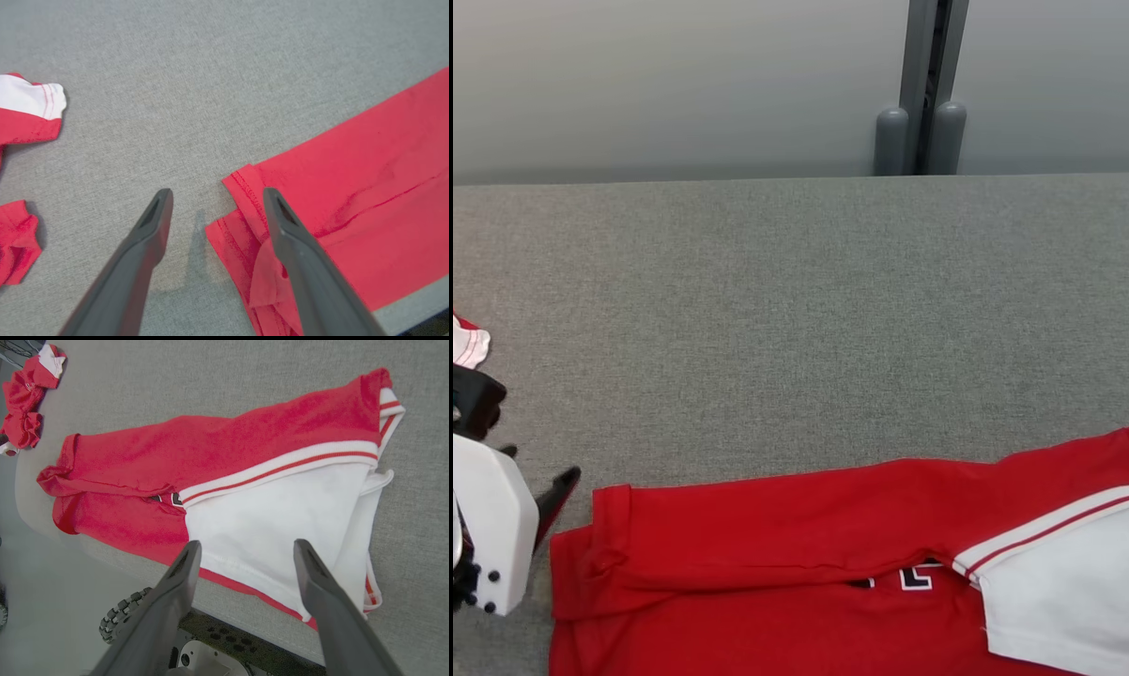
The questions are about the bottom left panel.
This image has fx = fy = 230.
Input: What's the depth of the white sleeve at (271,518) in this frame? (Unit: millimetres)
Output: 166 mm.
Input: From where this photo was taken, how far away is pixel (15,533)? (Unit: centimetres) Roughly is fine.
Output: 144 cm.
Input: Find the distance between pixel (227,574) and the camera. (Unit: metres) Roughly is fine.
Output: 0.19 m.
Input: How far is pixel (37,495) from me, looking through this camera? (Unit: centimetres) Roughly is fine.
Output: 46 cm.
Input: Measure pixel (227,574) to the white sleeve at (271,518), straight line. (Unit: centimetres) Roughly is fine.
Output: 6 cm.
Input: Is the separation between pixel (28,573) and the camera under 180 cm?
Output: Yes.
